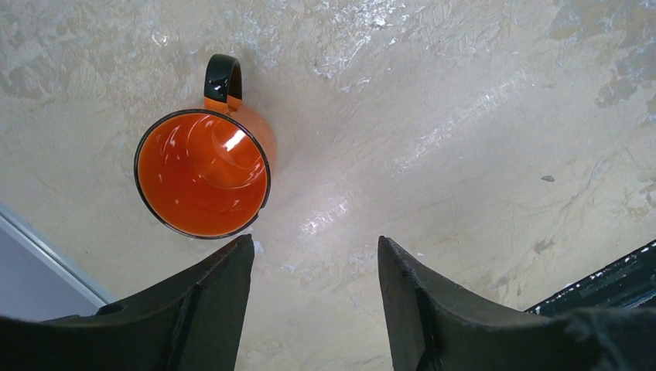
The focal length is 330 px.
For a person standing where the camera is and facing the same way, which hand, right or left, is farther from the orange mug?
right

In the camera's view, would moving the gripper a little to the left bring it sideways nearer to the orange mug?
yes

